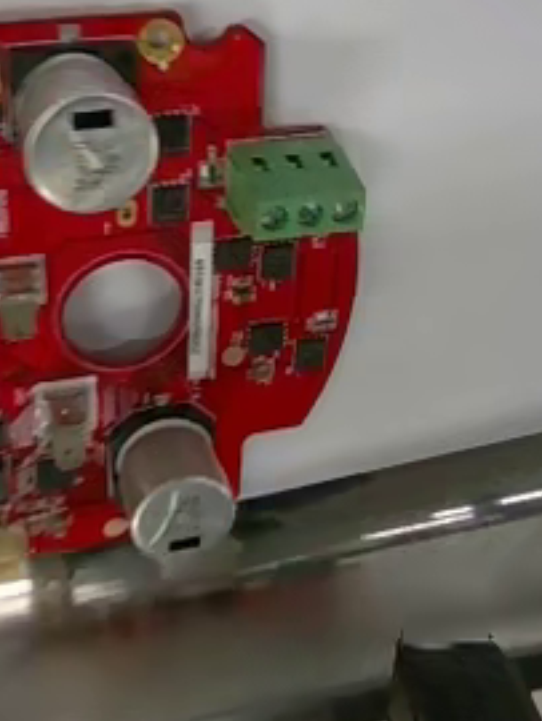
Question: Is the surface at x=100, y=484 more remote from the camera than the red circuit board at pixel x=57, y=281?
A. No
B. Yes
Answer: B

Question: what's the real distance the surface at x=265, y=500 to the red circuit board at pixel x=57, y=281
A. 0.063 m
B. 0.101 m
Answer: A

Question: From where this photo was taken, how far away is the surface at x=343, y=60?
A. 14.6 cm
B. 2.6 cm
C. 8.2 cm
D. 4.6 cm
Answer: A

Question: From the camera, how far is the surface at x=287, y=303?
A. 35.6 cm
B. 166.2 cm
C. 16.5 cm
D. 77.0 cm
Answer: C

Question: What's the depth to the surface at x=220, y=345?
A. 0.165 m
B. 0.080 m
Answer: A

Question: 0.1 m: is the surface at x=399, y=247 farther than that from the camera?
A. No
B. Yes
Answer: B

